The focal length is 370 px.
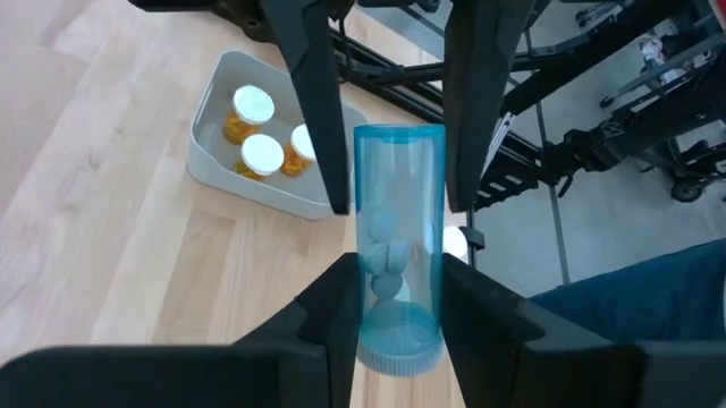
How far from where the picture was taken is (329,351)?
6.2 cm

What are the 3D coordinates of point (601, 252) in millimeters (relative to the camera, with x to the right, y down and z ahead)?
(1517, 289, 2340)

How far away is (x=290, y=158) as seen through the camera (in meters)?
0.436

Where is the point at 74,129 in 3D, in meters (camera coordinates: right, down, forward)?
(-0.291, -0.078, 0.363)

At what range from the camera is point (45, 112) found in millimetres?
355

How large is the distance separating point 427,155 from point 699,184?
396.6 cm

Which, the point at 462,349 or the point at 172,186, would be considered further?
the point at 172,186

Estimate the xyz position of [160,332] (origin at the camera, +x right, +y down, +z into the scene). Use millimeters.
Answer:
(-194, 118, 344)

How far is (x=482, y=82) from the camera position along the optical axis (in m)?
0.094

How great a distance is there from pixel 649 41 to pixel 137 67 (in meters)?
3.849

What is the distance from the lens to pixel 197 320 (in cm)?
36.4

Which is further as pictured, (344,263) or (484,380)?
(344,263)

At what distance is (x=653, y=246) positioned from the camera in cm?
278.7

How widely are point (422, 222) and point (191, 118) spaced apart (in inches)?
16.54

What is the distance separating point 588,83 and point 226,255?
146.83 inches

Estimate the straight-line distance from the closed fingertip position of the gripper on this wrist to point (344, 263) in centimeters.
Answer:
2.0

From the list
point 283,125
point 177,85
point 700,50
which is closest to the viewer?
point 177,85

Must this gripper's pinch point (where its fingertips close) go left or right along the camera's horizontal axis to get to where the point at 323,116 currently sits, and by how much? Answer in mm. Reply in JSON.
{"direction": "left", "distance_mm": 21}

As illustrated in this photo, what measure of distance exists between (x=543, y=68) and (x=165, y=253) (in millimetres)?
566

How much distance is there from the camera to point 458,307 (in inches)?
3.33

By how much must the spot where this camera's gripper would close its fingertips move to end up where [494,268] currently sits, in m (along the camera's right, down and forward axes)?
(0.604, 0.272, 1.644)

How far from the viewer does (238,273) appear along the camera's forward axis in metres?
0.401

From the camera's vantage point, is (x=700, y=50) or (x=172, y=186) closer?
(x=172, y=186)

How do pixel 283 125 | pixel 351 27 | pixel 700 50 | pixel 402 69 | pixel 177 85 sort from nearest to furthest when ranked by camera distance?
pixel 177 85 < pixel 283 125 < pixel 402 69 < pixel 351 27 < pixel 700 50

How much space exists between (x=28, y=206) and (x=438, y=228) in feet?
1.287

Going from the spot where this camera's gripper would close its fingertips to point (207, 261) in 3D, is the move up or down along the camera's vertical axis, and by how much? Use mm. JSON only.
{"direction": "down", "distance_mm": 38}

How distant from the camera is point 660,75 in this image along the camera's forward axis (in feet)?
9.804
